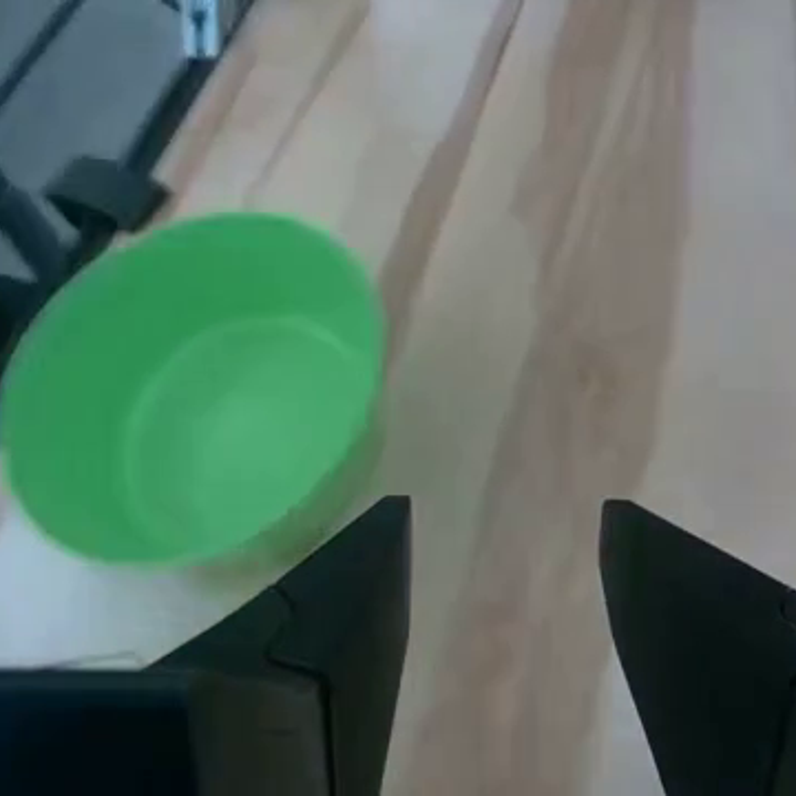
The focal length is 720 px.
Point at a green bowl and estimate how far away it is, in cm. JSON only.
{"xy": [193, 390], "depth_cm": 25.6}
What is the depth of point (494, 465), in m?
0.224
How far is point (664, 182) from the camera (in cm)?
26.3
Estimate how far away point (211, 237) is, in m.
0.238
